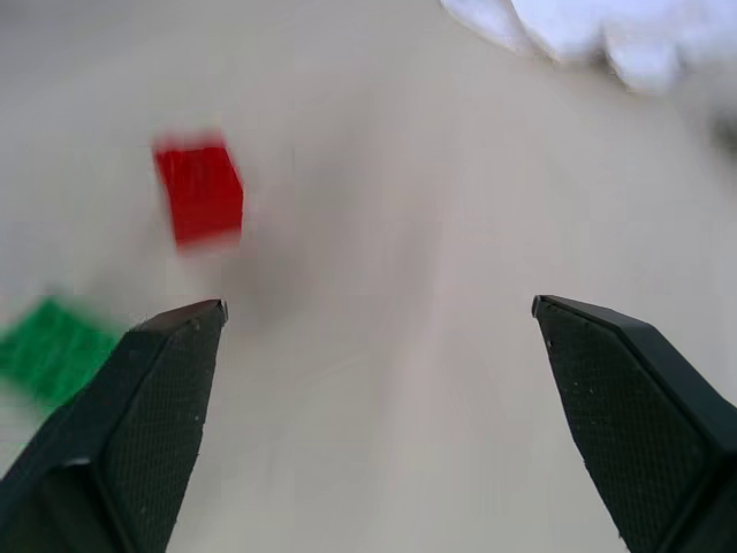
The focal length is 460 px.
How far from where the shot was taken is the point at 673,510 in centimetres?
6.1

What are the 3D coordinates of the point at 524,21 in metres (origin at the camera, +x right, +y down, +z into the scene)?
(0.142, -0.222, 0.401)

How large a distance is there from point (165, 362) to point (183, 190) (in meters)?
0.14

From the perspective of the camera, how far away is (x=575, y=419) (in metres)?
0.09

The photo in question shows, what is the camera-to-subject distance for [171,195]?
191 mm

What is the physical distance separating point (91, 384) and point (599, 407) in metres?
0.08

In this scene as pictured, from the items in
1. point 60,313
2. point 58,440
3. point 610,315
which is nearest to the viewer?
point 58,440

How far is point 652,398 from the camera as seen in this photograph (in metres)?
0.07

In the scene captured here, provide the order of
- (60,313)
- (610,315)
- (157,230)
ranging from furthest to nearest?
(157,230) > (60,313) > (610,315)

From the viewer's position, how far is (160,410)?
0.222ft

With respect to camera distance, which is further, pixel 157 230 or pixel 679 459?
pixel 157 230

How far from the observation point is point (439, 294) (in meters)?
0.23

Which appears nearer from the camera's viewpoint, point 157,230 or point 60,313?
point 60,313

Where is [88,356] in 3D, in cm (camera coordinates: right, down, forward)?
(-8.8, 2.7, 14.5)

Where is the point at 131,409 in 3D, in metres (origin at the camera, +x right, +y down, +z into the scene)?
(-0.031, 0.018, 0.060)

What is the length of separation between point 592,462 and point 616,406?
14mm

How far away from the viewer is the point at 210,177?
7.89 inches

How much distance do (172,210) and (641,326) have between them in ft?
0.58

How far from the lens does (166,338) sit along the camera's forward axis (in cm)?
7.2

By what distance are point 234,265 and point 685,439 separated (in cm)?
19.3

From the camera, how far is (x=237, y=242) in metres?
0.23

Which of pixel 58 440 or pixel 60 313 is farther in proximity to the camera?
pixel 60 313
